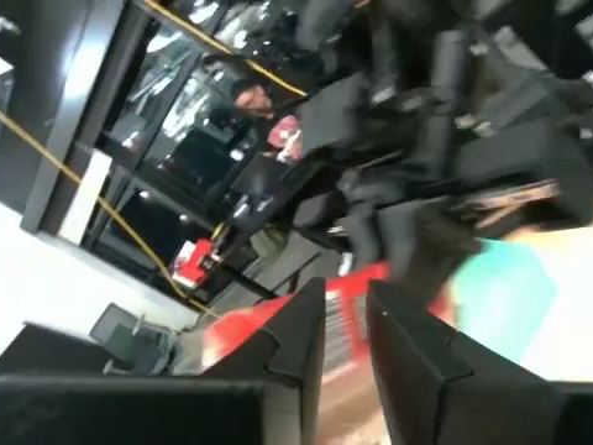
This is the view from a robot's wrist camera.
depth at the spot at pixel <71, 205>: 425.7 cm
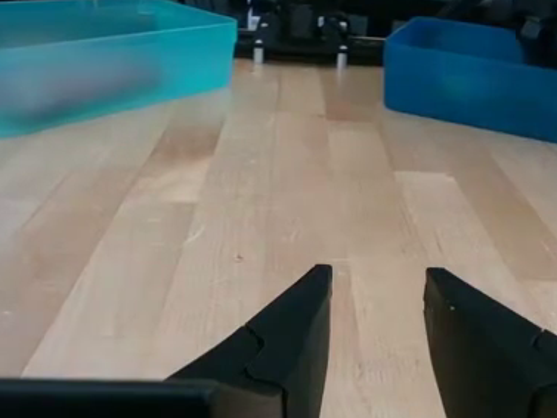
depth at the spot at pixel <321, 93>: 53.1 cm
